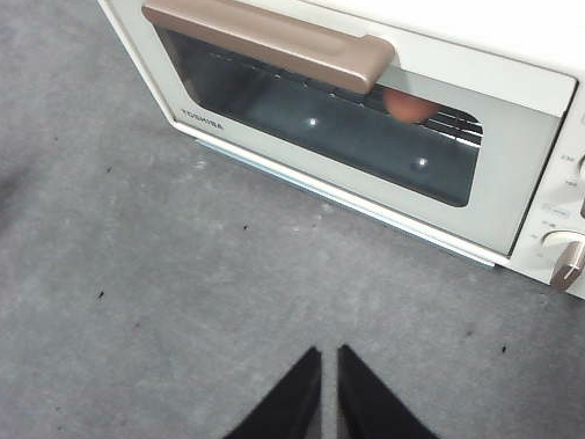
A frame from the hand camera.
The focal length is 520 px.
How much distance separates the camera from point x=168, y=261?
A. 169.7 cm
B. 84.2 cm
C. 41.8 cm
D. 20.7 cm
C
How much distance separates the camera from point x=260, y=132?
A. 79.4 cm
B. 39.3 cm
B
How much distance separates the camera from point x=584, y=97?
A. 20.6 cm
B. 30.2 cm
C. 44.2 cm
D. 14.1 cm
A
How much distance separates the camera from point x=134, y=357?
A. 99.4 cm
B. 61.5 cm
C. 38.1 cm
C
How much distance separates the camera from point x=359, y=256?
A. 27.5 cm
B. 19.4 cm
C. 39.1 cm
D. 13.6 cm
C
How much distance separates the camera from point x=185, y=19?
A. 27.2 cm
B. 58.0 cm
A
